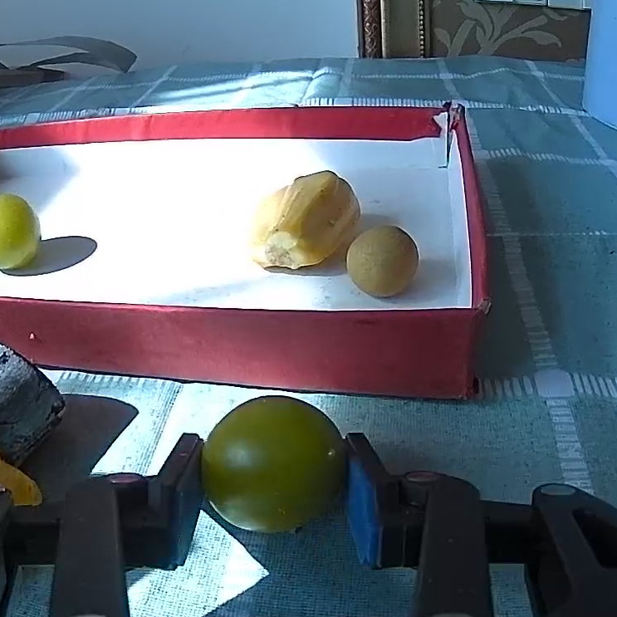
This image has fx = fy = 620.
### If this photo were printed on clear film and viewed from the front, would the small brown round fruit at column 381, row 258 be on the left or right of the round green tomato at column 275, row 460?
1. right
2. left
1. right

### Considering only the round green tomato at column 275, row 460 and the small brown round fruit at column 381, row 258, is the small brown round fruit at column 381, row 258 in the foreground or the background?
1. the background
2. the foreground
1. the background

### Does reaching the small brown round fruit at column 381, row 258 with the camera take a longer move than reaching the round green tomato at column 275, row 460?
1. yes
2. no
1. yes

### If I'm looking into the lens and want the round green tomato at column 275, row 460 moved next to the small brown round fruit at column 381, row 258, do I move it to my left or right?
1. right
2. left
2. left

